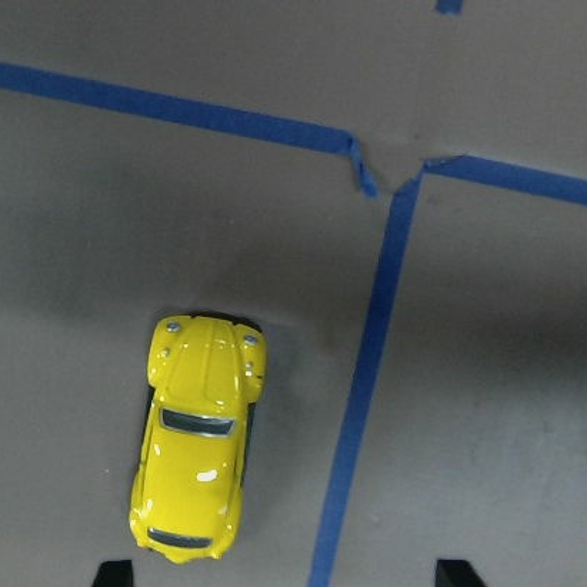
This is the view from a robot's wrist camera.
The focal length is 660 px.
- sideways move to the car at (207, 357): left by 2.4 centimetres
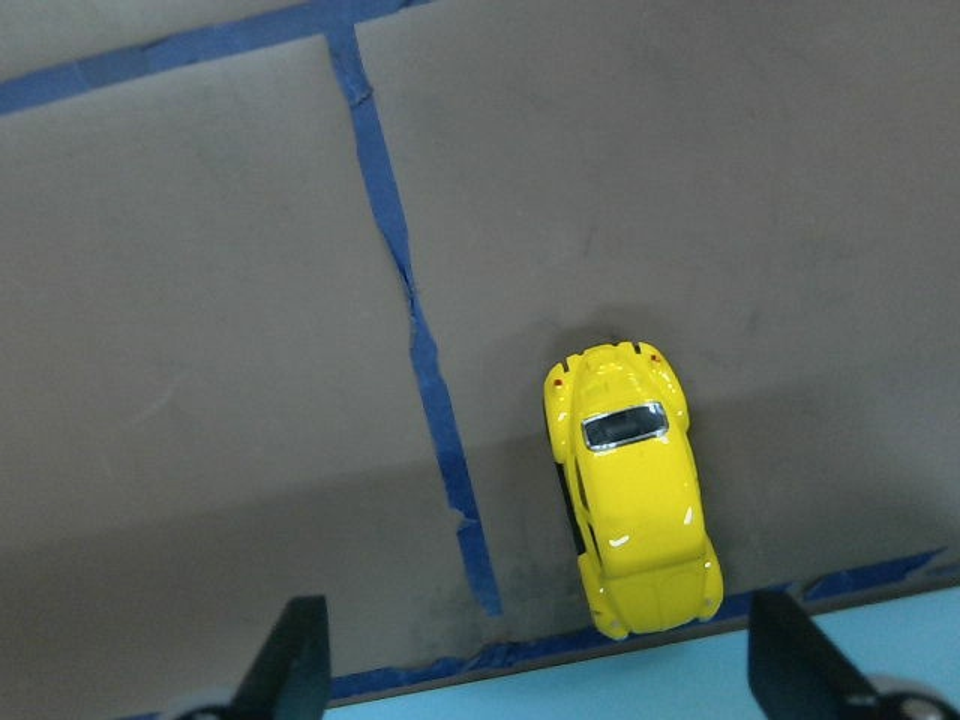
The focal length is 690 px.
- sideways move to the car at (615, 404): right by 3.0 centimetres
